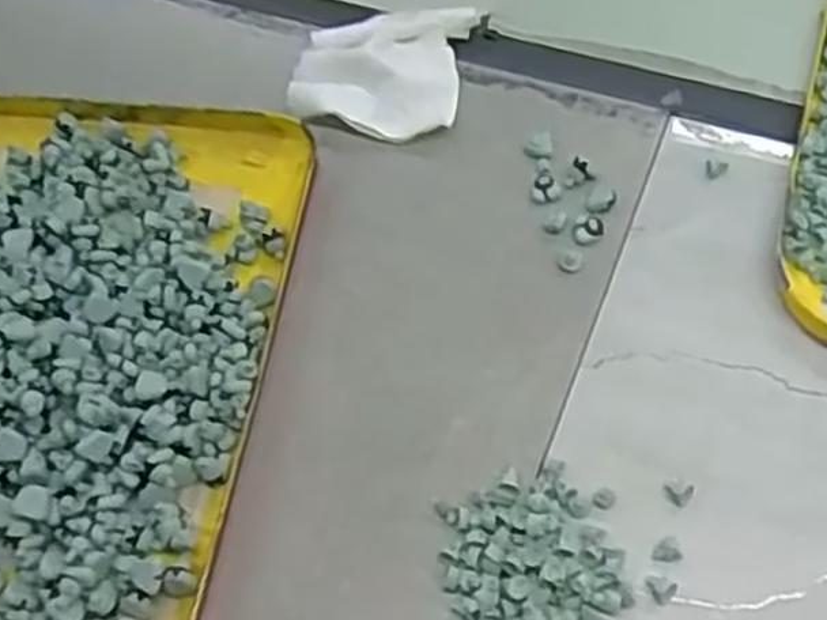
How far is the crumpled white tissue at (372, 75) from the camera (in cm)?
47.3
